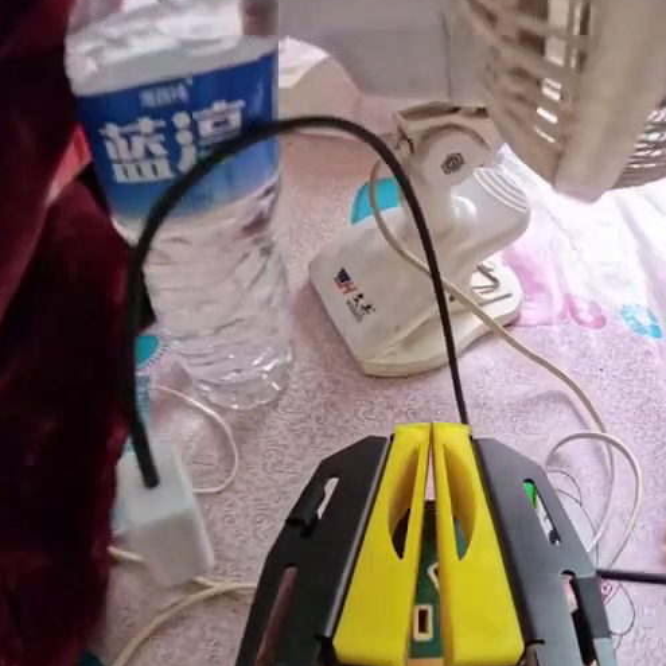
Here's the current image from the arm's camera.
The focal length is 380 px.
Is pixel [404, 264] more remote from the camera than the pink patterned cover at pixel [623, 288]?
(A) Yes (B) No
B
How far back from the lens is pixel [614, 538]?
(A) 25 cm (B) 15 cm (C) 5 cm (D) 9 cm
B
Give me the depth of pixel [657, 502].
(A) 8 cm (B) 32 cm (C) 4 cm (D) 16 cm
D
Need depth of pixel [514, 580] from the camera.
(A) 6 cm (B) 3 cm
A
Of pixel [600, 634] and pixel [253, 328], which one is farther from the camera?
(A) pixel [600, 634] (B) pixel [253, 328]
B
